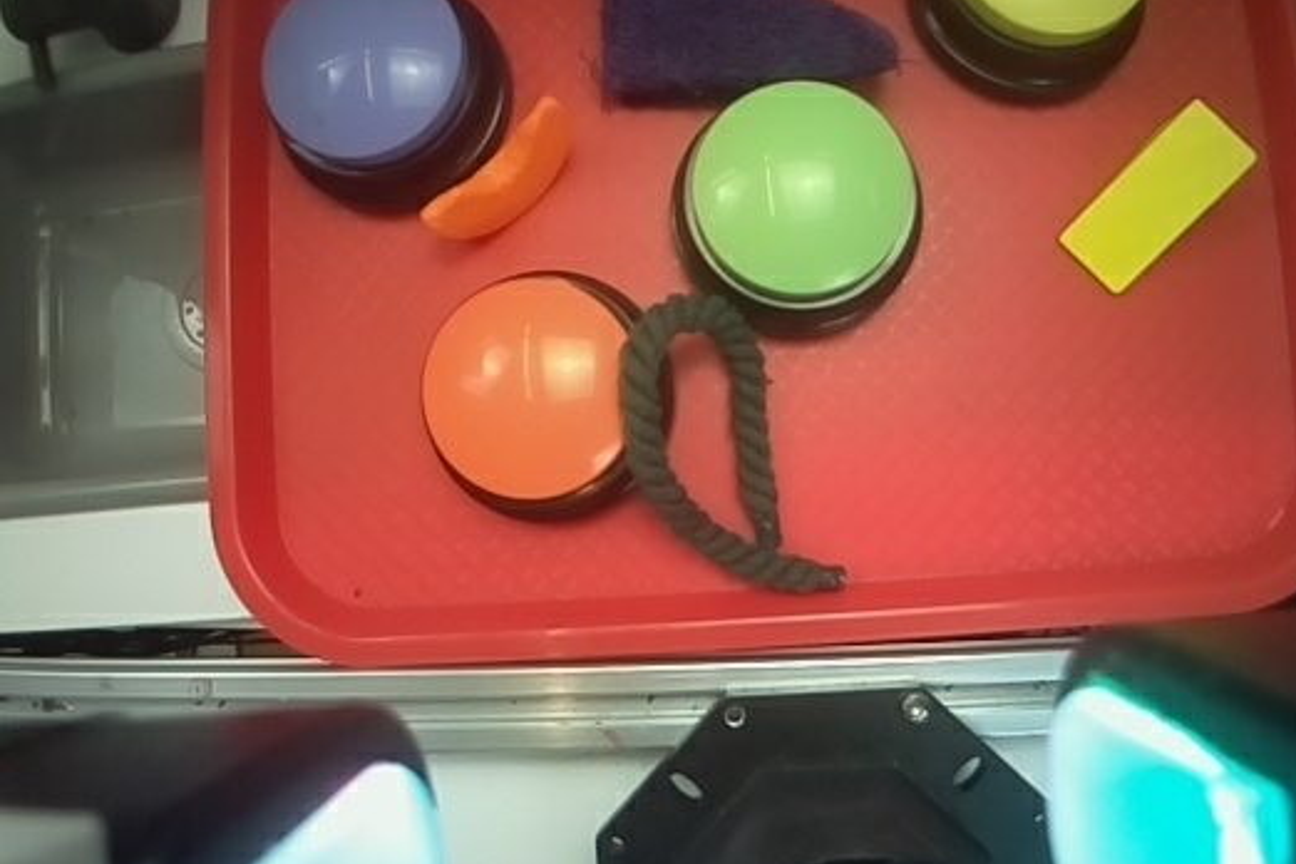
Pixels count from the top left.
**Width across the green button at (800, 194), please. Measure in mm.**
I'd say 78mm.

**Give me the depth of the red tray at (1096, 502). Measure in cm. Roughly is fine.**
29cm or so.

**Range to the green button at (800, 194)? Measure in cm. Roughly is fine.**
Its depth is about 26cm.

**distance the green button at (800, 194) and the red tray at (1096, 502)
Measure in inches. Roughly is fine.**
Straight line: 6in.

